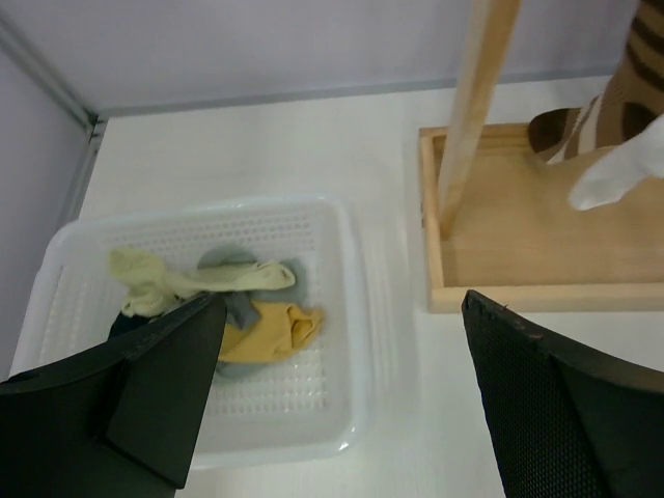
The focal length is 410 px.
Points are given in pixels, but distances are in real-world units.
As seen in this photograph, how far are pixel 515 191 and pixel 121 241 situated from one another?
0.499 m

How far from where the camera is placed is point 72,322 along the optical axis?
0.454 meters

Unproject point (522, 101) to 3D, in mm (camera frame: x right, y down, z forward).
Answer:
(276, -221, 599)

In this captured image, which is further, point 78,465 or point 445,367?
point 445,367

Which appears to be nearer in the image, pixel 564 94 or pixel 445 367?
pixel 445 367

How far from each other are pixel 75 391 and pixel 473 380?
0.438 meters

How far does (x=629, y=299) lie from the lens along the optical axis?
0.420m

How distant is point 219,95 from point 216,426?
511 millimetres

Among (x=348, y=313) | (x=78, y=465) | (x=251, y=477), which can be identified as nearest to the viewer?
(x=78, y=465)

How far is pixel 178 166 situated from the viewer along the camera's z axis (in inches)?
24.40

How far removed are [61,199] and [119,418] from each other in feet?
2.341

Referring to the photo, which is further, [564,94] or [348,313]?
[564,94]

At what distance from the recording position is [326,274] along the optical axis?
0.499 meters

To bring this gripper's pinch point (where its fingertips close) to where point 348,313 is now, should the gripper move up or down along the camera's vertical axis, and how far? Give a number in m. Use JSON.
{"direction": "down", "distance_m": 0.042}

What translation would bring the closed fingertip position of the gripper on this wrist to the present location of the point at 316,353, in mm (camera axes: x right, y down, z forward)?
(-25, 102, 323)

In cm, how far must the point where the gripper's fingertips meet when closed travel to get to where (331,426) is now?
27.3

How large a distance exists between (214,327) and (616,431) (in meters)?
0.114

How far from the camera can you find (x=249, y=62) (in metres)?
0.618

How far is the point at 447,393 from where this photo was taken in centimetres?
44.0

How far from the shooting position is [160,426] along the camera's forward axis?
100 mm

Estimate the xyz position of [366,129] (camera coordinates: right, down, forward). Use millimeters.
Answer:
(44, -181, 608)

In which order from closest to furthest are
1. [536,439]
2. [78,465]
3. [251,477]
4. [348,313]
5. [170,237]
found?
[78,465] → [536,439] → [348,313] → [251,477] → [170,237]

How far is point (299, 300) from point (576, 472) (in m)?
0.422

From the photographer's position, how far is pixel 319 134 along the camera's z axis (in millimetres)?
613

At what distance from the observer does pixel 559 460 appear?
3.23 inches

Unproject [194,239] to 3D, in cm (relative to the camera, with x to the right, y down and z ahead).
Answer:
(-17.2, -1.3, 48.8)

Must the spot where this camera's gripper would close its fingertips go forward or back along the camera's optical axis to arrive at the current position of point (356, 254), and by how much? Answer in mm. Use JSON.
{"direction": "forward", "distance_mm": 262}
